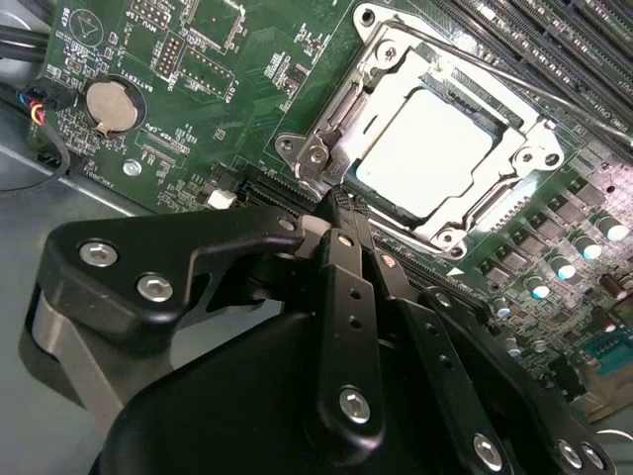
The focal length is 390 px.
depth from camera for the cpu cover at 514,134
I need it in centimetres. around 14.9 cm
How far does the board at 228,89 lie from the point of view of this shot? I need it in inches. around 6.0 in
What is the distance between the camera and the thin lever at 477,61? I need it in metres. around 0.140 m
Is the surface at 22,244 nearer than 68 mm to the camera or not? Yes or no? no
